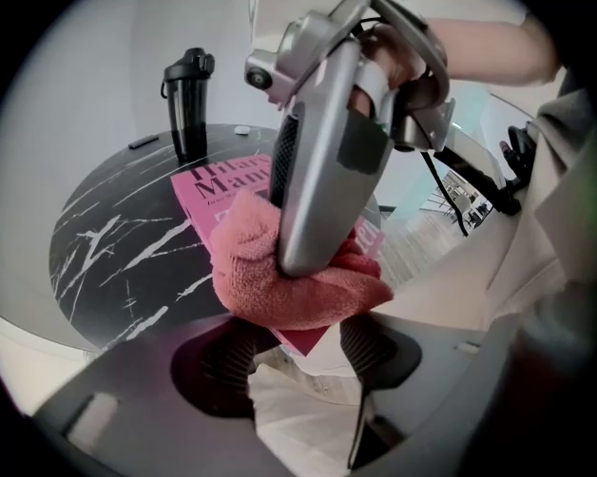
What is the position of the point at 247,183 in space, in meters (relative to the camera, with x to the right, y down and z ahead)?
(-0.063, -0.068, 0.165)

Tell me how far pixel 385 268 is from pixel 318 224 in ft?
4.21

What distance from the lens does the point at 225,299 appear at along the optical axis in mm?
81

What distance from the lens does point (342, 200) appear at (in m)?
0.06

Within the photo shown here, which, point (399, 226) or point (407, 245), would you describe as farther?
point (399, 226)

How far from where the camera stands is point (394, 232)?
4.880 feet

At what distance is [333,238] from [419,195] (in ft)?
6.87

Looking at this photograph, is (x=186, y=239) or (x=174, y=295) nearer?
(x=174, y=295)

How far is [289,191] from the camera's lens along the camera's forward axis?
0.228ft

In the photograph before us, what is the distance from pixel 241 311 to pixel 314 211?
7.5 cm

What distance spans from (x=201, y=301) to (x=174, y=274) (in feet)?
0.13

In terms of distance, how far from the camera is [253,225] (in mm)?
85

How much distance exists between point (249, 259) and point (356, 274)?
7.1 centimetres

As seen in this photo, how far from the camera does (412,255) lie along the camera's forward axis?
4.281ft

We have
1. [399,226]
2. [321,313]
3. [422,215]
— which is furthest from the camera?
[422,215]

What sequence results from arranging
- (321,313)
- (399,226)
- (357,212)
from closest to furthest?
(357,212)
(321,313)
(399,226)

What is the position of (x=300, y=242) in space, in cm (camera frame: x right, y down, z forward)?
(0.1, 0.2, 7.1)

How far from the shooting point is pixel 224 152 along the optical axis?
0.934 feet

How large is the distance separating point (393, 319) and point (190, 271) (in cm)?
15.3

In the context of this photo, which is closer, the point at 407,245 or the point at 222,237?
the point at 222,237

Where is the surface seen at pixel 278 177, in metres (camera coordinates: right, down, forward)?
(-0.016, -0.050, 0.110)

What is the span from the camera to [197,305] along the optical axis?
0.10m

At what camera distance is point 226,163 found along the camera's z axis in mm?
188
